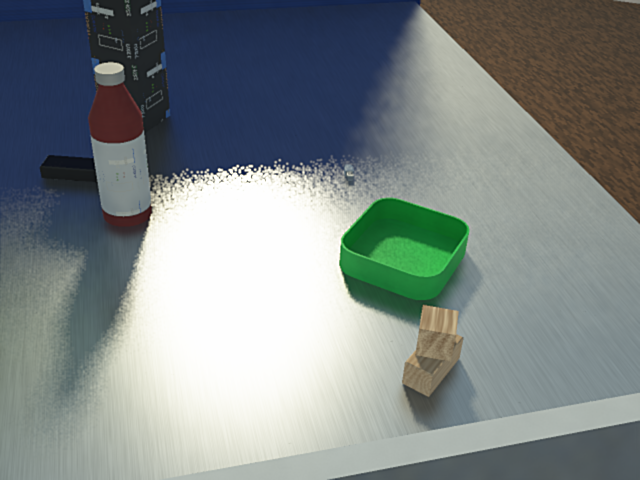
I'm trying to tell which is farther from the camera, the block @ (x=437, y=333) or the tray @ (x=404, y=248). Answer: tray
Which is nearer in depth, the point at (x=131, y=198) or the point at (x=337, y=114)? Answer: point at (x=131, y=198)
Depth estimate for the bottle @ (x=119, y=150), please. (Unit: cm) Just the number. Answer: 85.0
